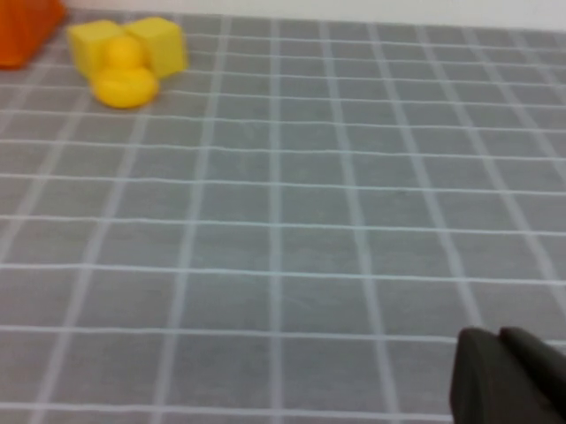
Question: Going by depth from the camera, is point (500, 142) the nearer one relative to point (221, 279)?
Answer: No

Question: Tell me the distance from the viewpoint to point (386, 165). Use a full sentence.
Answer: Point (386, 165) sits 37.6 cm from the camera.

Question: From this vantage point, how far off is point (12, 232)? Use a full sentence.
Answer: The distance from the camera to point (12, 232) is 30.7 cm.

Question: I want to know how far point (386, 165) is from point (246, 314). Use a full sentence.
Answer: The distance separating point (386, 165) and point (246, 314) is roughly 16.5 cm.

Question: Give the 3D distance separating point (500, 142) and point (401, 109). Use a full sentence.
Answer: The segment joining point (500, 142) and point (401, 109) has a length of 8.0 cm.

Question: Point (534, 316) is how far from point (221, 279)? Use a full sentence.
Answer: A straight line from point (221, 279) to point (534, 316) would be 16.3 cm long.

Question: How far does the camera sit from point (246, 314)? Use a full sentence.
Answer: The distance from the camera to point (246, 314) comes out to 27.0 cm.

